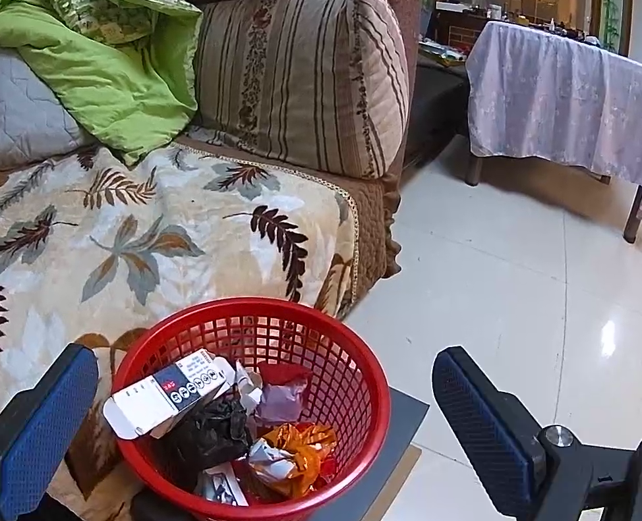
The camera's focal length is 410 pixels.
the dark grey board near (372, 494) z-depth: 38.4 cm.
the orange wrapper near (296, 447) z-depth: 30.5 cm.
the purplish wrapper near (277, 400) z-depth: 37.4 cm.
